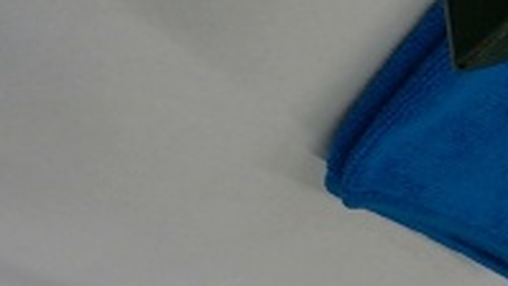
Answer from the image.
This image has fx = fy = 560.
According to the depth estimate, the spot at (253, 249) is 23.2 centimeters from the camera.
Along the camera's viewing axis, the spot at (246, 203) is 21.3 centimeters out.
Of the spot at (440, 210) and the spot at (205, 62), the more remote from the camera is the spot at (440, 210).
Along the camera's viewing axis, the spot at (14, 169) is 17.8 centimeters out.
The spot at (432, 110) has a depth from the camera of 17.9 centimeters.
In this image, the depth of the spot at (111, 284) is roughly 22.6 centimeters.
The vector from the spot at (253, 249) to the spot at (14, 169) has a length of 10.0 centimeters.
